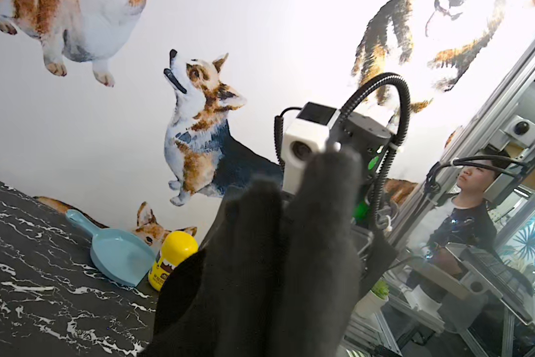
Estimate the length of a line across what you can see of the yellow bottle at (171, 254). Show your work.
Real size ≈ 12.3 cm
Edge pixels: (148, 279), (190, 235)
Size in pixels = √((190 - 148)² + (279 - 235)²) = 61 px
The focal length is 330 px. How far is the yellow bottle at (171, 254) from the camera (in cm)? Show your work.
Depth = focal length · real size / size in pixels = 330 · 12.3 / 61 = 66.5 cm
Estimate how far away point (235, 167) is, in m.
0.746
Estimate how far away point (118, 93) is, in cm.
68.8
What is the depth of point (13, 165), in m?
0.750
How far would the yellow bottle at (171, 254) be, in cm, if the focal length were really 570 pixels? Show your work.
Depth = focal length · real size / size in pixels = 570 · 12.3 / 61 = 114.9 cm
